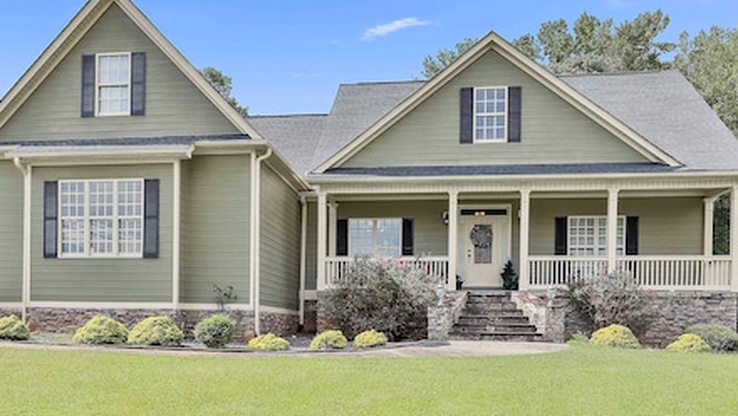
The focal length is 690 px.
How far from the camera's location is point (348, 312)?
1486cm

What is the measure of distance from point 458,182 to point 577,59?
20.5 m

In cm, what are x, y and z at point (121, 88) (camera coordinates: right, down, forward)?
(-565, -273, 1566)

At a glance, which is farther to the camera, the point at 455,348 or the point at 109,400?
the point at 455,348

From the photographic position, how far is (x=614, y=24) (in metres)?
37.3

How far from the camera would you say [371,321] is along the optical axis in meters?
14.6

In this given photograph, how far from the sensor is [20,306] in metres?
15.1

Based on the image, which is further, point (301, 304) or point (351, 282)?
point (301, 304)

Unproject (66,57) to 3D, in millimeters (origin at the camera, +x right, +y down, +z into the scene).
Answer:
(-6930, -3425, 15697)

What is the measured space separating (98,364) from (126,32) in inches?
350

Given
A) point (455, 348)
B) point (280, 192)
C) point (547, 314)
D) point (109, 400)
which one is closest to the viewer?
point (109, 400)

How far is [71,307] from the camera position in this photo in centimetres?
1479

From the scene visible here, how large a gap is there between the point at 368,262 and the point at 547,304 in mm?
3991

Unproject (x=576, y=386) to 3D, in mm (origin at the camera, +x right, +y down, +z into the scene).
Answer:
(2577, 2228, 8519)

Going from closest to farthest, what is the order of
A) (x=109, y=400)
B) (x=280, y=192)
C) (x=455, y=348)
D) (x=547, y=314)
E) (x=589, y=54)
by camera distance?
1. (x=109, y=400)
2. (x=455, y=348)
3. (x=547, y=314)
4. (x=280, y=192)
5. (x=589, y=54)

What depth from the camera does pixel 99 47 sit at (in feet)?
51.3

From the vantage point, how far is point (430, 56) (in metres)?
37.1

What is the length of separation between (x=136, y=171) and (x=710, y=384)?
11.6m

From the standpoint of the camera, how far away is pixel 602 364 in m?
10.3

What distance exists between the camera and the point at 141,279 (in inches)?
577

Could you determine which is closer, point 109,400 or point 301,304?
point 109,400

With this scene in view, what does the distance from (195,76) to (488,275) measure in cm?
948

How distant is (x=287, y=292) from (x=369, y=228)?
125 inches
